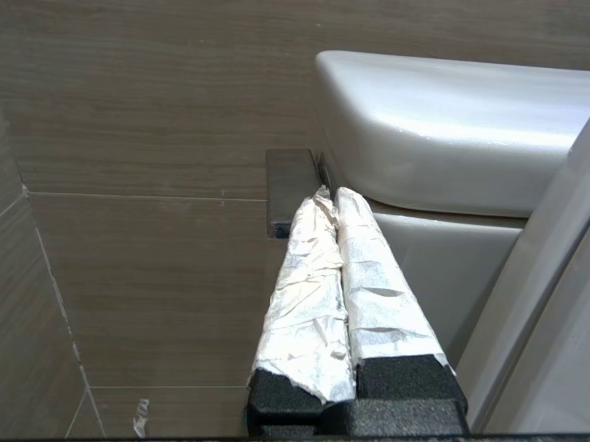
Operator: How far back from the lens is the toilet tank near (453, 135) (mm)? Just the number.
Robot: 133
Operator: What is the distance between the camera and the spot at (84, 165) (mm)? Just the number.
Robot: 398
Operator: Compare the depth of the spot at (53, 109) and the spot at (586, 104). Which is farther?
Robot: spot at (53, 109)
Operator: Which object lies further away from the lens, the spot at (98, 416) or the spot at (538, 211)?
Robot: spot at (98, 416)
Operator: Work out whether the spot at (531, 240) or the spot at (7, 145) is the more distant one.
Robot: spot at (7, 145)
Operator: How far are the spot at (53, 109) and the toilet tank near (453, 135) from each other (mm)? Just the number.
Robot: 370
